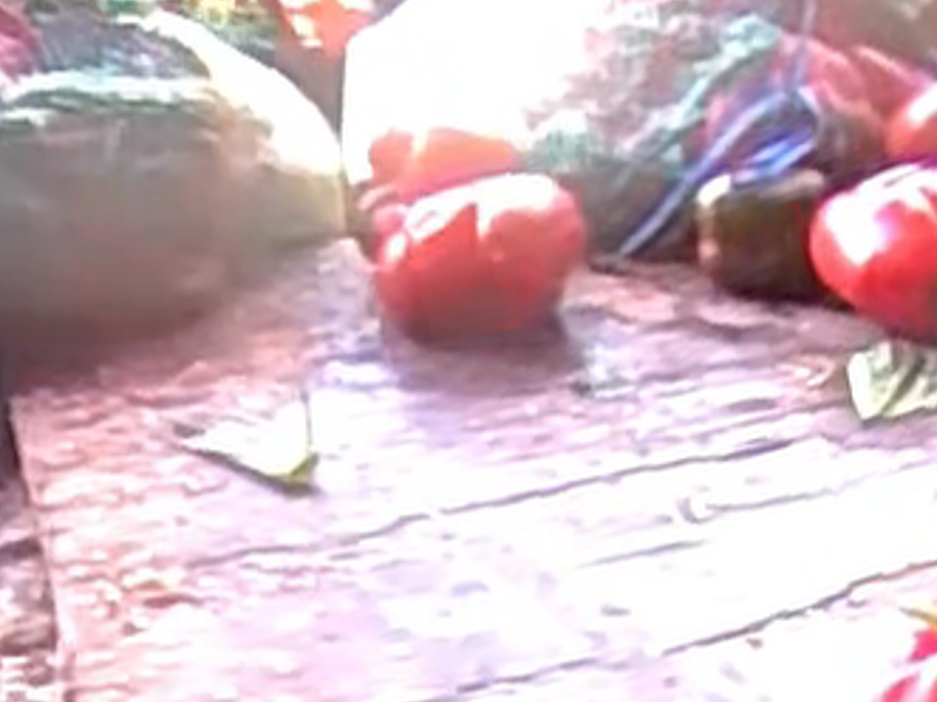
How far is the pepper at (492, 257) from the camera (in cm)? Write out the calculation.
Opposite edges: (373, 257), (585, 257)
Physical span ≈ 10.9 cm
Apparent span = 585 - 373 = 212 px
Focal length ≈ 2010 px
Distance = focal length × physical span / apparent span = 2010 × 10.9 / 212 = 103.3 cm
